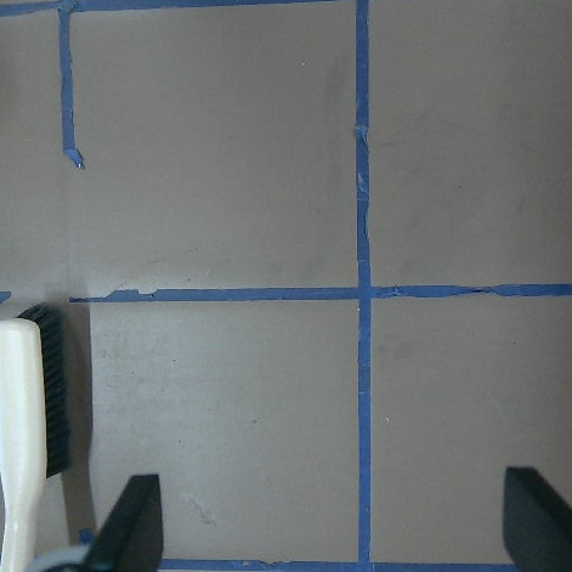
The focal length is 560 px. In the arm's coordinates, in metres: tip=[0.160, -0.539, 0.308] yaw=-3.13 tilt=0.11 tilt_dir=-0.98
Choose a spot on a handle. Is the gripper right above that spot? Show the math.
Handle: pixel (18, 371)
Where the gripper would land: (324, 341)
Error right in the picture ≈ -0.233 m
Error up in the picture ≈ -0.012 m
Picture right, in the arm's axes = (cos(yaw), sin(yaw)) = (cos(-3.13), sin(-3.13)) = (-1.000, -0.012)
Picture up, in the arm's axes = (-sin(yaw), cos(yaw)) = (0.012, -1.000)
Move = error right × picture right + error up × picture up = -0.233 × (-1.000, -0.012) + (-0.012) × (0.012, -1.000) = (0.233, 0.015) m
Goal = tip + move = (0.160, -0.539) + (0.233, 0.015) = (0.393, -0.524) m
Distance to move = √(0.233² + 0.015²) = 0.233 m
Lined up (within 0.02 m)? 0.233 ≥ 0.02, so no
